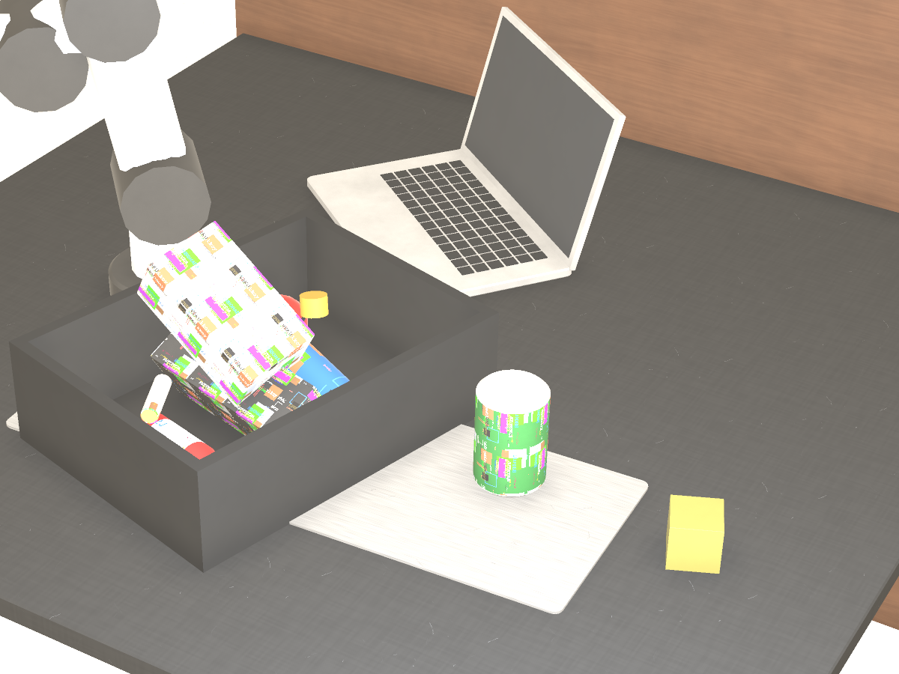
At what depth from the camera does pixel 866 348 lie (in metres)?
2.250

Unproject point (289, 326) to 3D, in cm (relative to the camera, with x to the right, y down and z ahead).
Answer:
(-16.0, -1.0, 199.9)

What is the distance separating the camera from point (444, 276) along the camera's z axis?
2.339 metres

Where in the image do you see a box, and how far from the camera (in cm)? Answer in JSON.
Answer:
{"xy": [224, 312], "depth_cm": 198.3}

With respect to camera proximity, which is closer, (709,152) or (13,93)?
(13,93)

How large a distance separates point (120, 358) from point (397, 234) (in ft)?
1.453

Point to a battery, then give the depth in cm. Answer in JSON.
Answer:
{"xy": [156, 398], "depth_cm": 202.9}

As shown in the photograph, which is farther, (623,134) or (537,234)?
(623,134)

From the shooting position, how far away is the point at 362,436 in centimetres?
199.1

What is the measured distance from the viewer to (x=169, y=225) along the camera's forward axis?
2.214 m

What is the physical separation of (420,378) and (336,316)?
0.269m

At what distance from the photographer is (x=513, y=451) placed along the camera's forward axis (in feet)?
6.453

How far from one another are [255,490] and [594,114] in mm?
679

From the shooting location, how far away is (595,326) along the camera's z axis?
7.469ft

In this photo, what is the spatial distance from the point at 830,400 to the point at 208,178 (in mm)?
862

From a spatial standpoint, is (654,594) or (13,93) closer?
(654,594)

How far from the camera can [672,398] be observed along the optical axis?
85.05 inches

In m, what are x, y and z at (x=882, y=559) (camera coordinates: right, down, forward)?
(0.421, 0.216, 1.938)

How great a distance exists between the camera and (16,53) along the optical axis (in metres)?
2.108
